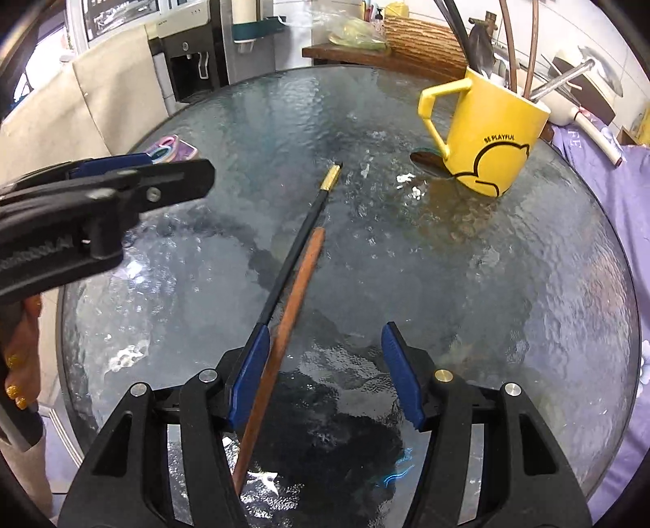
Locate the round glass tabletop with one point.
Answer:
(507, 284)

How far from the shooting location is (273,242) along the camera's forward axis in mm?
163

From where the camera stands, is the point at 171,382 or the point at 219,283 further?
the point at 219,283

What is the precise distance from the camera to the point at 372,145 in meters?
0.229

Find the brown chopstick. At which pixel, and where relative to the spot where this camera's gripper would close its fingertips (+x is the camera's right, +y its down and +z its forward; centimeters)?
(293, 300), offset (-1.8, -1.5, 0.7)

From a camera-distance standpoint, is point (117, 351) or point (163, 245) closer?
point (117, 351)

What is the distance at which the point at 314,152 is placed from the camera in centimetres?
21.9

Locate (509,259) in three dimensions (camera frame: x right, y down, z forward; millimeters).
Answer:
(147, -2, 159)

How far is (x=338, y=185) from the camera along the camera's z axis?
0.193 m

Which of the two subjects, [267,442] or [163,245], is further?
[163,245]

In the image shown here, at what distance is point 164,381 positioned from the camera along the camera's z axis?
111mm

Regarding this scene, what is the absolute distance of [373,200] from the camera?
0.185 meters

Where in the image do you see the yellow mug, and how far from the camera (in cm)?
(493,142), 15.3 cm

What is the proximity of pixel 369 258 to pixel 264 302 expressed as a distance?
2.75 inches

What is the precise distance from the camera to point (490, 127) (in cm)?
14.5

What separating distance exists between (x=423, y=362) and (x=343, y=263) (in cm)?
8.4

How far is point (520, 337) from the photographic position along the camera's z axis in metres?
0.126

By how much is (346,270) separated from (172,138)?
0.811ft

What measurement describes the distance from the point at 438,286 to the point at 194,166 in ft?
0.494

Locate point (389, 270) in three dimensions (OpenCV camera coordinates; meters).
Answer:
(0.041, 0.005, 0.153)

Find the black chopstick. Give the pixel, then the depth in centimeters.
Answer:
(298, 240), 16.3 centimeters
